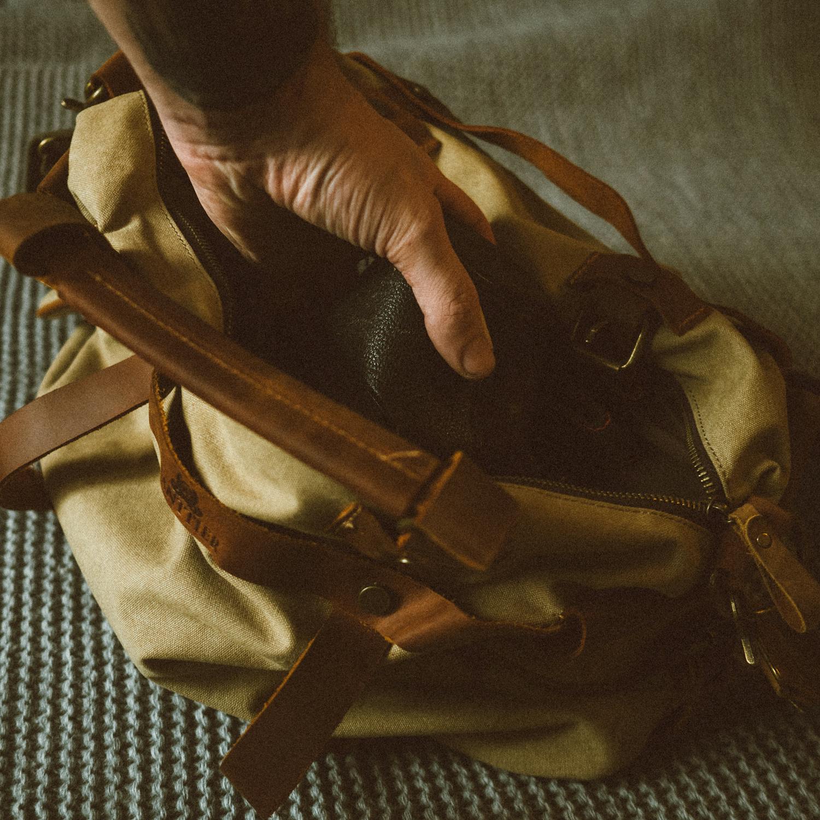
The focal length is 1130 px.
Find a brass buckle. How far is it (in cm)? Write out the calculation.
Location: (601, 332)
Edges: (570, 337), (648, 344)
Size in pixels = √((648 − 570)² + (344 − 337)²) = 78 px
Actual size ≈ 3.1 cm
Distance from the camera = focal length × actual size ÷ size in pixels = 1130 × 3.1 ÷ 78 = 44.9 cm
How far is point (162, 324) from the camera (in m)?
0.38
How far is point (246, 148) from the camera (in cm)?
41.8
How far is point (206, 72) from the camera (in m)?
0.40
